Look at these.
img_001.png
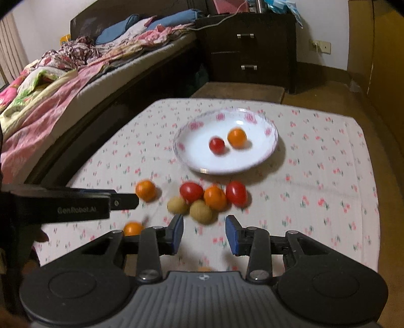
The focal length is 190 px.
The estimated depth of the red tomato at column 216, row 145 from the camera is 32 centimetres.
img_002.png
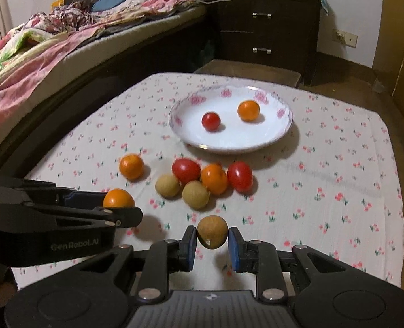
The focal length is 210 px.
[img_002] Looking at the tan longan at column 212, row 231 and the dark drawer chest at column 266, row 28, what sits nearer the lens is the tan longan.
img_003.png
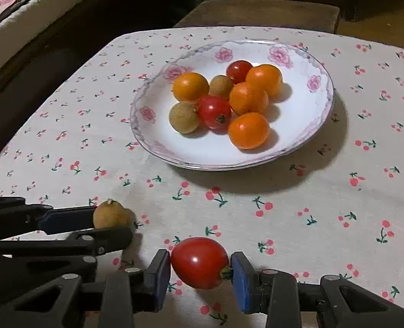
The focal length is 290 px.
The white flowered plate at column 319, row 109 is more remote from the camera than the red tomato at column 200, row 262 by 9 centimetres.
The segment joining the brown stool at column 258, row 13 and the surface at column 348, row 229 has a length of 41 centimetres.
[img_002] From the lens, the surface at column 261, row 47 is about 96 centimetres away.
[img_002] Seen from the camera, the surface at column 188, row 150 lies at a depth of 31 centimetres.
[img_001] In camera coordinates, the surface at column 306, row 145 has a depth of 32 centimetres.
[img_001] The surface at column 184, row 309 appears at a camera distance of 4 centimetres.
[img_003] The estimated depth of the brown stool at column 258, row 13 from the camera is 45 centimetres.
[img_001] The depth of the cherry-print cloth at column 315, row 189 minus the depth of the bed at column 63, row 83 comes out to -14 centimetres.
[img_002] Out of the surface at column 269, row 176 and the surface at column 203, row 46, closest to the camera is the surface at column 269, row 176.
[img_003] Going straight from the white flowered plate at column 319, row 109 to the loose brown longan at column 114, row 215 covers 19 centimetres.
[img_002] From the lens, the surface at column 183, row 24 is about 78 centimetres away.
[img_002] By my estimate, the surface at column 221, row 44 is 104 centimetres from the camera.
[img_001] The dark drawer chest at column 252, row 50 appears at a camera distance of 88 centimetres.
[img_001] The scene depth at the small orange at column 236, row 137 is 32 centimetres.
